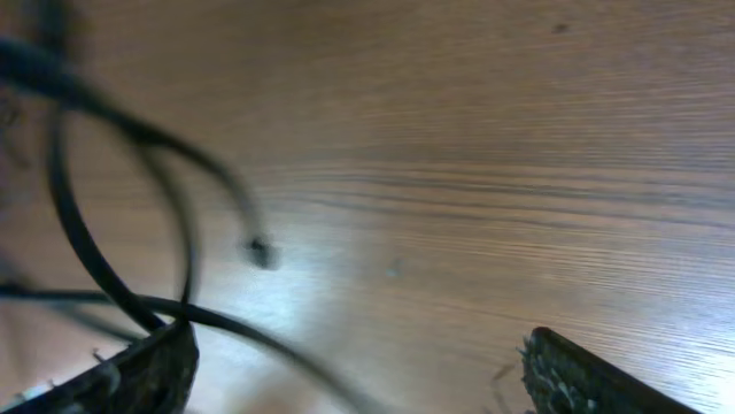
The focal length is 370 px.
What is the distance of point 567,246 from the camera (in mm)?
226

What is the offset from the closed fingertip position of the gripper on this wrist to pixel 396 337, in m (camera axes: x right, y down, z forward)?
(0.027, 0.071, 0.207)

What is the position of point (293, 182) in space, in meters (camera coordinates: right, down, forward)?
(-0.058, -0.020, 0.305)

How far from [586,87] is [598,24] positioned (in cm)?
3.1

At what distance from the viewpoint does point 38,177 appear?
1.601ft

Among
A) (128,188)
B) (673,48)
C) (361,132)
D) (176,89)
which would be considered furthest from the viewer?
(128,188)

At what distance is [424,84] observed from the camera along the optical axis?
23.8 cm

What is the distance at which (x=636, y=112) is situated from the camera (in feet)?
0.636

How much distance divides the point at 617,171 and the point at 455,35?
12.1 centimetres

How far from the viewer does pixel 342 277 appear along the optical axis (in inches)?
12.17

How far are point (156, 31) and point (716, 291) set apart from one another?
44.2 centimetres

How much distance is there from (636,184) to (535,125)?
6.2 centimetres

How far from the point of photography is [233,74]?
11.90 inches

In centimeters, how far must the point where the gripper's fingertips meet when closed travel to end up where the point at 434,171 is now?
17.3

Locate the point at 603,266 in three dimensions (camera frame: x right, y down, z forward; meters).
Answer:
(0.143, 0.036, 0.221)

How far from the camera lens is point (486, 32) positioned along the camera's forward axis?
0.215 meters

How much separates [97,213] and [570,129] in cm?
50.5

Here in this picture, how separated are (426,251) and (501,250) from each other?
5.1cm

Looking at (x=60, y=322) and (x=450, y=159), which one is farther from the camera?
(x=60, y=322)

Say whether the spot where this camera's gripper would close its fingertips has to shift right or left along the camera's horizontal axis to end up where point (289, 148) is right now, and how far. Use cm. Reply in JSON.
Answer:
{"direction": "left", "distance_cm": 5.9}

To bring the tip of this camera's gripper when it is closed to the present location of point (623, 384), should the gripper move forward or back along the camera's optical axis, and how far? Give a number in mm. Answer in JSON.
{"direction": "back", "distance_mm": 31}

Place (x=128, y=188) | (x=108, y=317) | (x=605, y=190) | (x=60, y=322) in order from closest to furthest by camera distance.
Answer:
(x=605, y=190)
(x=128, y=188)
(x=108, y=317)
(x=60, y=322)

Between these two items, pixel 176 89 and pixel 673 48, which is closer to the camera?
pixel 673 48

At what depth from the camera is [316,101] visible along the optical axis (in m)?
0.275

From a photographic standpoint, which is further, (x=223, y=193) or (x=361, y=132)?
(x=223, y=193)

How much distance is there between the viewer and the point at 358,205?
283 mm

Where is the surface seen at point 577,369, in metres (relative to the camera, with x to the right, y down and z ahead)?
(0.042, 0.032, 0.073)
